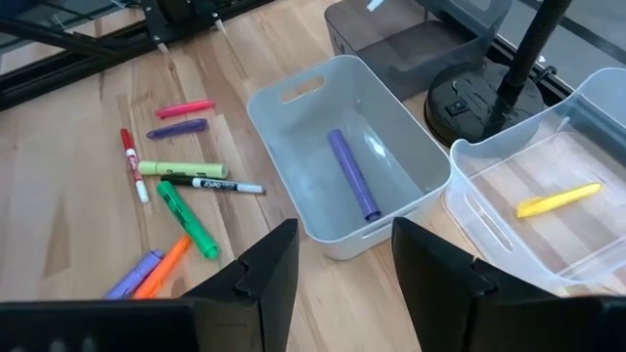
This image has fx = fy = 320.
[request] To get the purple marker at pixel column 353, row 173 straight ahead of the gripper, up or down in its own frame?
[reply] Down
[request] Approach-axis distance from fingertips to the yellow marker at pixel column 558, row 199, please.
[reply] 18.3 cm
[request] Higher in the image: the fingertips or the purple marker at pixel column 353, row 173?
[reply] The purple marker at pixel column 353, row 173
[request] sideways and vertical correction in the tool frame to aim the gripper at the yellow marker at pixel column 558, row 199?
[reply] Right 22.2 cm, then down 7.3 cm
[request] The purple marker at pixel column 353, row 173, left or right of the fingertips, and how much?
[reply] Right 2.8 cm
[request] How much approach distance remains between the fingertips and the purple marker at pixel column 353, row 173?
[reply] 23.4 cm
